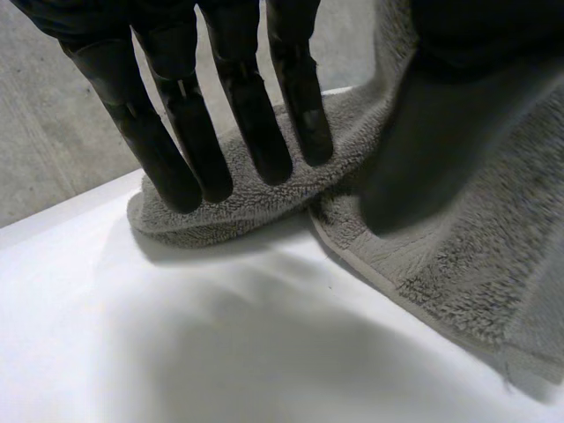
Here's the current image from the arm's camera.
- So how far away from us is the spot at x=359, y=50 in this picture?
- 102.0 centimeters
- Please report the distance between the lens and the spot at x=89, y=107.
- 58.1 centimeters
- Would the spot at x=43, y=115 be more than 90 centimeters from the camera in this shot?
- no
- the depth at the spot at x=116, y=195?
- 52.8 centimeters
- Estimate the camera's range to the spot at x=58, y=204.
- 55.5 centimeters
- Could you estimate how far the spot at x=205, y=70 is from the camera?
- 70.9 centimeters
- Roughly how far is the spot at x=89, y=107 from the spot at x=206, y=54 in the actual scene?
- 25.7 centimeters
- Guess how far the spot at x=206, y=54 is from the lens.
- 70.5 centimeters
